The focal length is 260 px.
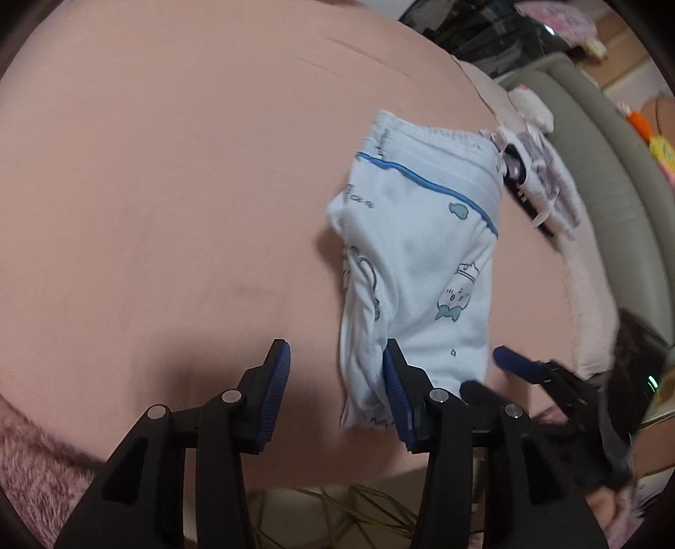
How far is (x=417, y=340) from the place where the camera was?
0.403 feet

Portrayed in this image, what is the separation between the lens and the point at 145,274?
102 millimetres

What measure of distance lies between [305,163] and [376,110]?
5.51 inches

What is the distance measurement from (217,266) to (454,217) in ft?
0.385

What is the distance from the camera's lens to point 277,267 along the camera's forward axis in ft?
0.440

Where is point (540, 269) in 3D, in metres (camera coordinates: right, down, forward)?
(0.342, -0.018, 0.324)

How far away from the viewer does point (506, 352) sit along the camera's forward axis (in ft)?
0.637

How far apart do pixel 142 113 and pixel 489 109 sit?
0.917m

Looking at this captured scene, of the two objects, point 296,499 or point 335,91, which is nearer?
point 296,499

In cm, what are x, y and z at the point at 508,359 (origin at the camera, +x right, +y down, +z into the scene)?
(16.5, 7.3, 19.3)

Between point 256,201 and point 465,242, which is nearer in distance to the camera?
point 465,242

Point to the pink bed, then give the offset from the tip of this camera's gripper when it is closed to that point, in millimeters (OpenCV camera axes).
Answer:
[169, 211], offset (-85, -71, -15)

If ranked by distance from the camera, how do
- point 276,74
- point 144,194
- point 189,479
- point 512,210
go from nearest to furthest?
point 189,479
point 144,194
point 276,74
point 512,210

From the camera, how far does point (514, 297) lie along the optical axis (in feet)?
0.805

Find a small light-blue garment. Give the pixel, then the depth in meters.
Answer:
(422, 262), 0.110 meters

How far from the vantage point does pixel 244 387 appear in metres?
0.078

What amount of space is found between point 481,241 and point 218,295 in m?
0.134

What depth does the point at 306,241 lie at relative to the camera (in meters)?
0.146

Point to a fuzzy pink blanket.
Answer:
[34, 465]

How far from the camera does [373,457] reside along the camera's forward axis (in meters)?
0.123
